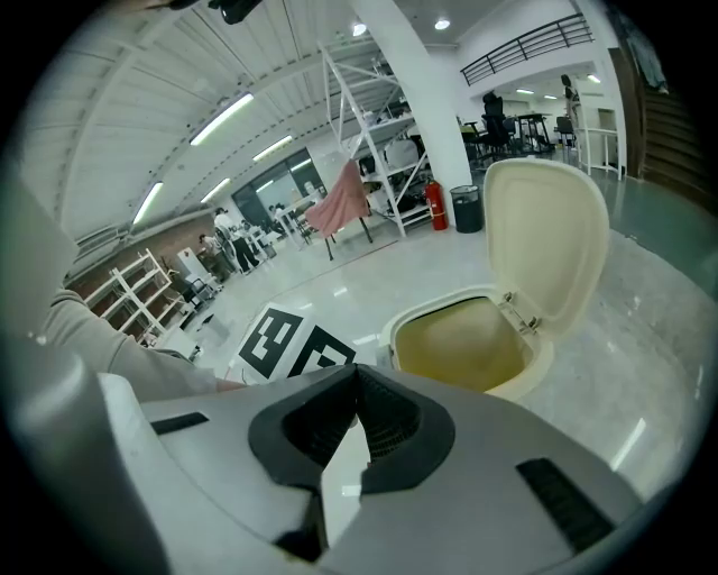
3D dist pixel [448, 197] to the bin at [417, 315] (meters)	1.33
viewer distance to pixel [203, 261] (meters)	3.72
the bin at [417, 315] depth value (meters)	0.34
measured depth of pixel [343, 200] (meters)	1.55
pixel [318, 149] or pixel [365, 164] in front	pixel [365, 164]
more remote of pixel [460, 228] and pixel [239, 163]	pixel [239, 163]
